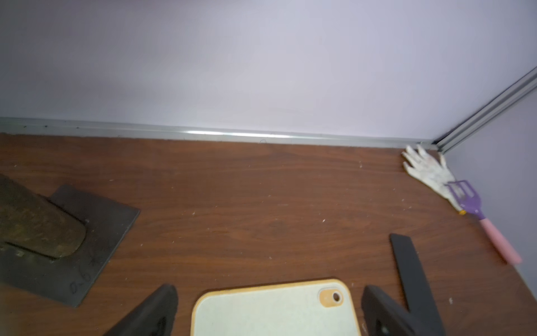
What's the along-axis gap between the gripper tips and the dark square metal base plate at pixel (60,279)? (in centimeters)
Something like 11.3cm.
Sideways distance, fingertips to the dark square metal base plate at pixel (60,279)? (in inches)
Something like 11.6in to the left.
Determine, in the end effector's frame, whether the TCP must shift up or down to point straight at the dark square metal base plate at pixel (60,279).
Shift down.
